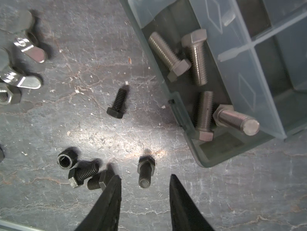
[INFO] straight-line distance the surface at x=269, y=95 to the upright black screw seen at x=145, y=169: 132 mm
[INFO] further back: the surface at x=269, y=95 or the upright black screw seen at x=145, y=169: The upright black screw seen at x=145, y=169
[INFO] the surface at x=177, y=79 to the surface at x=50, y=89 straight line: 160 mm
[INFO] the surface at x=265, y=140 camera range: 116 mm
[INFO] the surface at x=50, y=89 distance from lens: 156 mm
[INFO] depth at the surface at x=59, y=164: 163 mm
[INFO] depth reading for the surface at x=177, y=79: 153 mm
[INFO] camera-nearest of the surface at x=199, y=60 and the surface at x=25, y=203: The surface at x=199, y=60
